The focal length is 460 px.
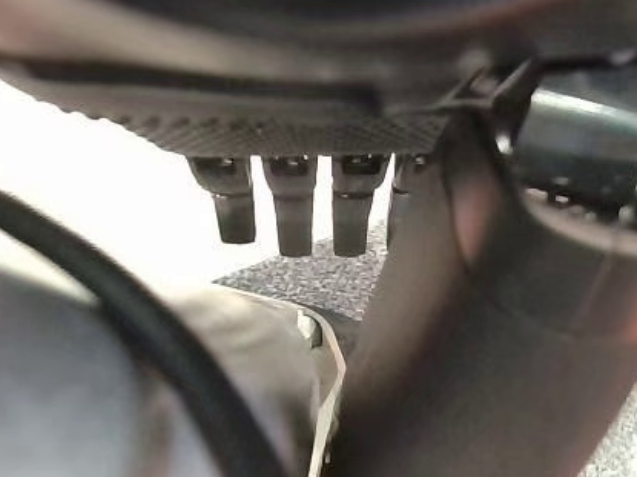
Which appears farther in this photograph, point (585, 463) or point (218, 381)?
point (218, 381)

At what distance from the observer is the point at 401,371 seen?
64 mm

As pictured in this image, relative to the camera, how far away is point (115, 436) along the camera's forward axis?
0.256 ft

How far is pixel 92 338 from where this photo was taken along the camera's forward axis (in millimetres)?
92

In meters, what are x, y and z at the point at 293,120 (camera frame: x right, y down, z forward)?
(-0.004, -0.017, 0.071)

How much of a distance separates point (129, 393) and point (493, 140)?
7.5 centimetres

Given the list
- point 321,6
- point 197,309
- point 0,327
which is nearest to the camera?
point 321,6

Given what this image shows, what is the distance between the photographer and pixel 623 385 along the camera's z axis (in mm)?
56

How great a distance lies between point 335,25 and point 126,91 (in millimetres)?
30

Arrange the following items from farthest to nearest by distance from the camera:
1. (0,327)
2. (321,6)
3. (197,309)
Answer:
1. (197,309)
2. (0,327)
3. (321,6)

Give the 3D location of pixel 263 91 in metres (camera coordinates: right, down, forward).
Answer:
(-0.007, -0.019, 0.062)

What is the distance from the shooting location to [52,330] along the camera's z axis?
0.293 ft

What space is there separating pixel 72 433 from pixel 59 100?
5.4cm

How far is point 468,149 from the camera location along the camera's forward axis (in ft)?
0.20

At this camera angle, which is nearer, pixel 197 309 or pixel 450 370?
pixel 450 370

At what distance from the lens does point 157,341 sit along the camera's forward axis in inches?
3.81

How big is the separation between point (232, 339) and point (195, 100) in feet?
0.23

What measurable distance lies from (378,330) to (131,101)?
49mm

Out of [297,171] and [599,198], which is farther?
[297,171]

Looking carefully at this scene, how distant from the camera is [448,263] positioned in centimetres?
5.7

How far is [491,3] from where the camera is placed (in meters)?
0.05

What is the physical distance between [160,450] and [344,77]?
0.07 m

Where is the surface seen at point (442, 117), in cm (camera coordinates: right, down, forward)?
(1.7, -1.7, 6.7)
